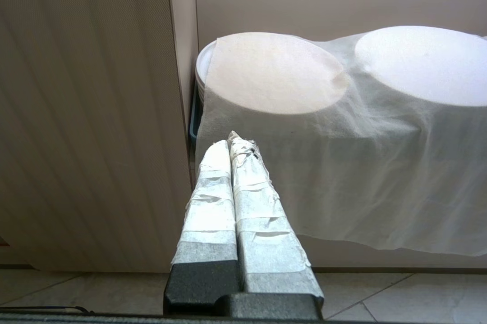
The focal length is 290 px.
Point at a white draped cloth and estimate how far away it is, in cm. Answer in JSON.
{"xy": [367, 180], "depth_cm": 44.7}
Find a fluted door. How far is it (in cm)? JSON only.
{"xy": [51, 135], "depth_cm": 39.1}
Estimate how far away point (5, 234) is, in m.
0.59
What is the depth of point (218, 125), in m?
0.41
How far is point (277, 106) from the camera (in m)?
0.40
